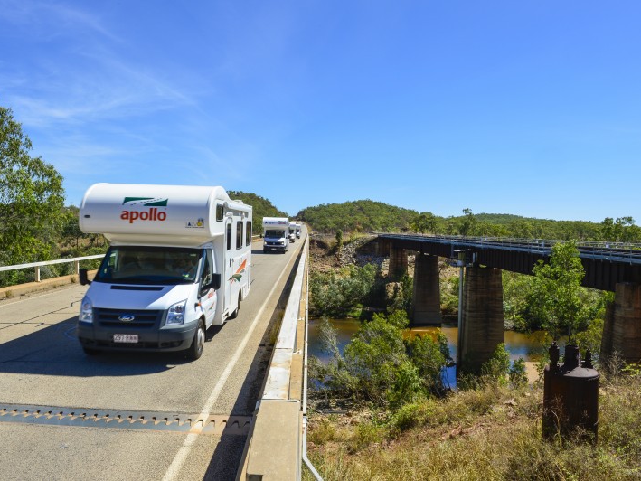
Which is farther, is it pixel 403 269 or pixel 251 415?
pixel 403 269

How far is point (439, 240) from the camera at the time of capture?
134 feet

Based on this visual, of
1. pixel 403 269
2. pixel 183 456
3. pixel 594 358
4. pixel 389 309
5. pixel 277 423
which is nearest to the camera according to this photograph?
pixel 277 423

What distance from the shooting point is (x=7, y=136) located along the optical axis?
984 inches

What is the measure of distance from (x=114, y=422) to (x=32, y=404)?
139 centimetres

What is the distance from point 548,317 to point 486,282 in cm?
1331

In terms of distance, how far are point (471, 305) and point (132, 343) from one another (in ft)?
87.9

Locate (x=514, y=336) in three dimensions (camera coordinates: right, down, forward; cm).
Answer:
(1725, 857, 4098)

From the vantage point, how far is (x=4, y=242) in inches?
971

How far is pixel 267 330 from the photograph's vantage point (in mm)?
11036

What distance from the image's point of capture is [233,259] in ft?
36.1

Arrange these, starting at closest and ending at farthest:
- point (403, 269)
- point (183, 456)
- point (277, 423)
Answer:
point (277, 423) → point (183, 456) → point (403, 269)

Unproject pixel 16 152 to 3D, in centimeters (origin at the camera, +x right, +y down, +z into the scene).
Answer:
(-1694, -491, 2531)

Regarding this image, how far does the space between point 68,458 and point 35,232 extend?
27.4m

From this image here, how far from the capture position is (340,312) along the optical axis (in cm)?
4584

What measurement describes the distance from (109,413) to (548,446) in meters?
5.34

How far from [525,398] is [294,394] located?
19.0 ft

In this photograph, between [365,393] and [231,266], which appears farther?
[365,393]

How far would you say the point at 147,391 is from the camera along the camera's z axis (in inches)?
262

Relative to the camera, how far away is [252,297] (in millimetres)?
16262

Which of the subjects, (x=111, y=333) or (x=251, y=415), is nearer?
(x=251, y=415)

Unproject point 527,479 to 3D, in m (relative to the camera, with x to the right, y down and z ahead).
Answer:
(2.30, 2.66, 5.12)

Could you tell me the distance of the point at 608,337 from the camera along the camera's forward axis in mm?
19621
